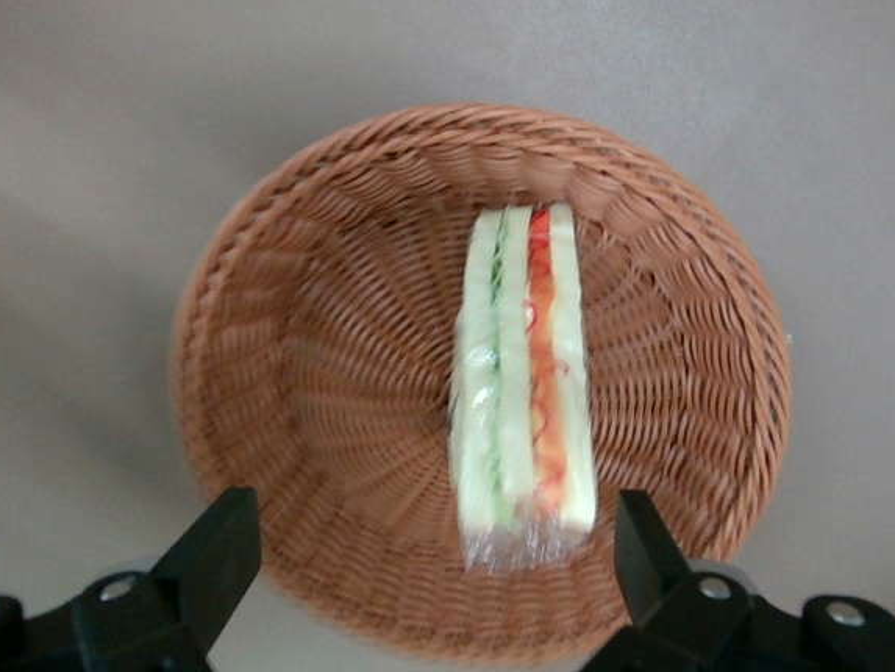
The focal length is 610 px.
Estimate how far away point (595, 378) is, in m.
0.32
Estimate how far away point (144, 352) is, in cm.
35.3
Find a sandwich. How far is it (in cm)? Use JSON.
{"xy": [520, 382], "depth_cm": 23.8}
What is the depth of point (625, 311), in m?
0.31
